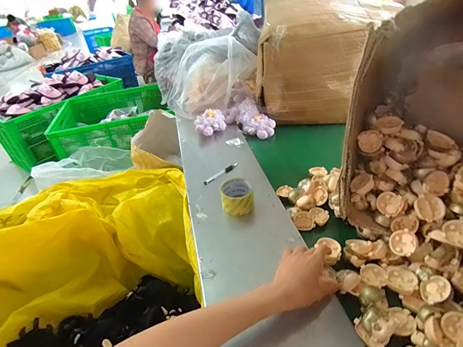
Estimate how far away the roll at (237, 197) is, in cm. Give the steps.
Opposite edges: (237, 177), (237, 216)
True size across the line of sight ~ 10.2 cm
Apparent size = 216 - 177 = 39 px
Focal length ~ 280 px
Depth = focal length * true size / apparent size = 280 * 10.2 / 39 = 73.2 cm
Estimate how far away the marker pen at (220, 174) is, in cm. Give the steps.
Opposite edges: (203, 184), (237, 163)
True size across the line of sight ~ 12.2 cm
Apparent size = sqrt((237 - 203)**2 + (184 - 163)**2) = 40 px
Depth = focal length * true size / apparent size = 280 * 12.2 / 40 = 85.4 cm
